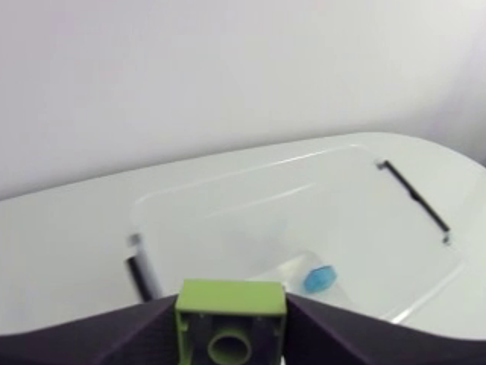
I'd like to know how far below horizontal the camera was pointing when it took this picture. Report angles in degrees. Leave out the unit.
44
